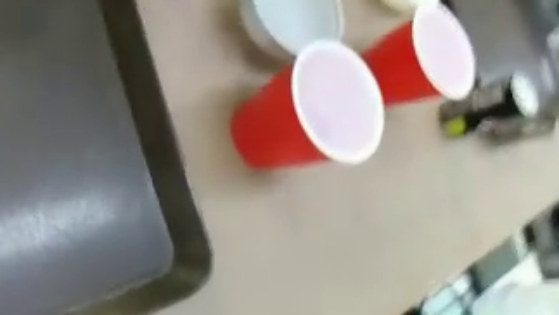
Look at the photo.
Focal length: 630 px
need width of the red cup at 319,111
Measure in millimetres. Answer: roughly 120 millimetres
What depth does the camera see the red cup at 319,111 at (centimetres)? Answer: It's roughly 50.9 centimetres from the lens.
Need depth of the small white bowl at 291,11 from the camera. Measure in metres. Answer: It's 0.605 metres away.
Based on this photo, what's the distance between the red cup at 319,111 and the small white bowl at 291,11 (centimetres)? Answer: My estimate is 14.4 centimetres.
